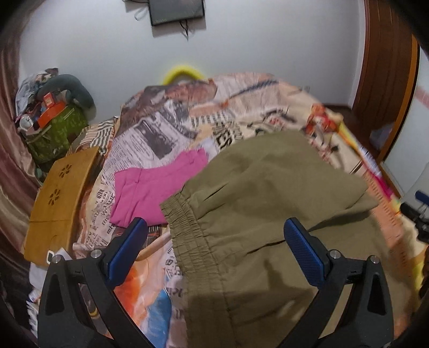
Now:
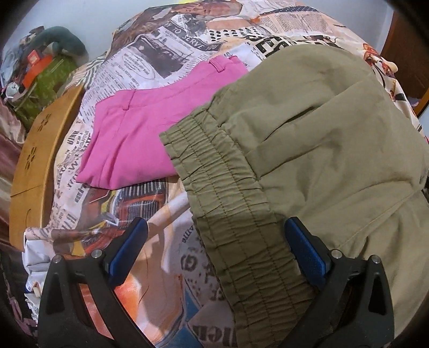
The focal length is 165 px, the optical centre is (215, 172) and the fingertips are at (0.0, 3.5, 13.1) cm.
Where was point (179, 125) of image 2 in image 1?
[168, 200]
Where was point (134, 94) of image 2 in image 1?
[141, 172]
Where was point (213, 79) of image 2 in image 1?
[187, 168]
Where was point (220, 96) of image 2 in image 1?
[187, 184]
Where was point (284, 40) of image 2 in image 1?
[232, 134]
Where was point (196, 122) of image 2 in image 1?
[175, 198]
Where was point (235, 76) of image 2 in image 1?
[198, 168]
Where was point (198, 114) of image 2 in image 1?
[176, 194]
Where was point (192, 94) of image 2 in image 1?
[176, 176]
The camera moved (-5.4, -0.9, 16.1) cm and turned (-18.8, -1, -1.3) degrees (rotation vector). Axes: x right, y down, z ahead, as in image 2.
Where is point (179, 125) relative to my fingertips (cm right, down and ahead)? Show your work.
In image 1: (168, 200)
Lens distortion: too large to triangulate
Depth by eye ≈ 14.3 cm
Right of the camera ≈ -3.2 cm
Down from the camera ≈ -4.3 cm
From the fingertips = (right, down, depth) - fingertips = (-3.2, -4.3, 14.3) - (0.0, 3.5, 13.1) = (-3.2, -7.8, 1.2) cm
Between the fingers? no
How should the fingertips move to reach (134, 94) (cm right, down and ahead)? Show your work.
In image 1: (141, 172)
Lens distortion: too large to triangulate
Depth by eye ≈ 22.5 cm
Right of the camera ≈ -13.3 cm
Down from the camera ≈ -12.8 cm
From the fingertips = (right, down, depth) - fingertips = (-13.3, -12.8, 22.5) - (0.0, 3.5, 13.1) = (-13.3, -16.3, 9.4) cm
Between the fingers? no
